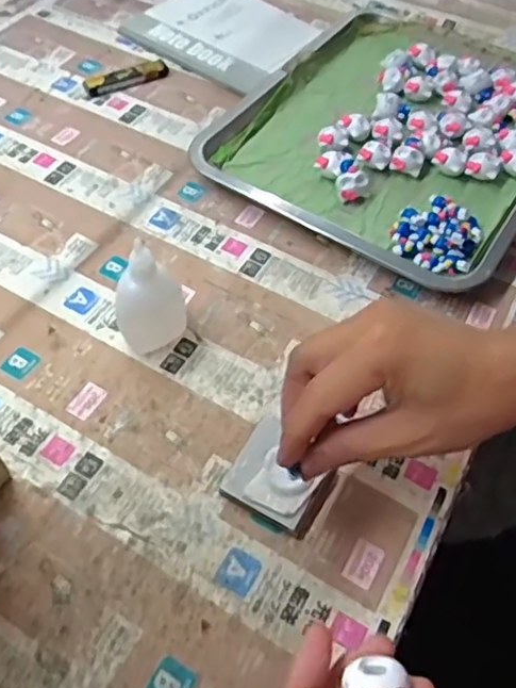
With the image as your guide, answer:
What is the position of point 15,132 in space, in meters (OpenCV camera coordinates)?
(-0.211, -0.184, 0.575)

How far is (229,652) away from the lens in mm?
350

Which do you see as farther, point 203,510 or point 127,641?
point 203,510

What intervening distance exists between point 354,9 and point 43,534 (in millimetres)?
573

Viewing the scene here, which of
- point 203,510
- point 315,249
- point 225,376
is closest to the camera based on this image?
point 203,510

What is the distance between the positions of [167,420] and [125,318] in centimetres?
6.9

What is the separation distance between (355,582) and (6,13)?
0.65m

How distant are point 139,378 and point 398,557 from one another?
7.42 inches

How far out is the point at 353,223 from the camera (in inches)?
20.03

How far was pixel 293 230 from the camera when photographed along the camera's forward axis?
50.4 centimetres

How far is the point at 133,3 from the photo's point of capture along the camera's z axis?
69.2 cm

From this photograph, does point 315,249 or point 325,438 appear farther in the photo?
point 315,249

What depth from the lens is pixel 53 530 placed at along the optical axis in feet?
1.26

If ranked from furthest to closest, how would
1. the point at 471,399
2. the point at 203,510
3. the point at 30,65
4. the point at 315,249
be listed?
the point at 30,65
the point at 315,249
the point at 203,510
the point at 471,399

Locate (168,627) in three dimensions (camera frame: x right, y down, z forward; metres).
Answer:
(-0.044, 0.139, 0.356)

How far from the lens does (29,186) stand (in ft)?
1.77

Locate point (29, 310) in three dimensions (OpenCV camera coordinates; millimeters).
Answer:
(-157, -24, 470)

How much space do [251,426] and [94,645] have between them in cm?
14.0

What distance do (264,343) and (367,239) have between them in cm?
11.4

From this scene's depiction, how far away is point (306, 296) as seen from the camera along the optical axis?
1.561 feet

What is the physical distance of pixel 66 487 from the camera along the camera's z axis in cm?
39.9

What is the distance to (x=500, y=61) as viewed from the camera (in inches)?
23.01

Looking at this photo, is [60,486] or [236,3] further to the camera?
[236,3]
